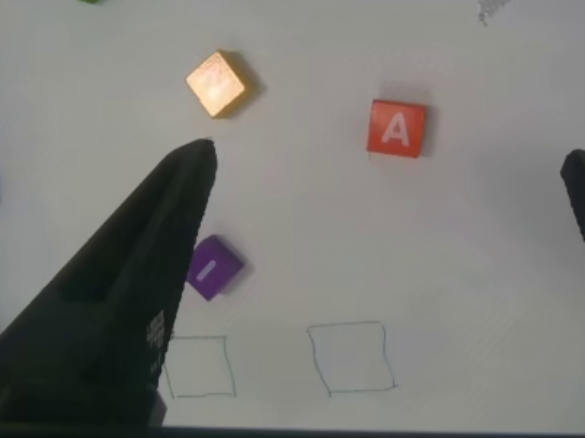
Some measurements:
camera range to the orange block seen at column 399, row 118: 265 mm.
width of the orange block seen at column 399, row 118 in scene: 29 mm.
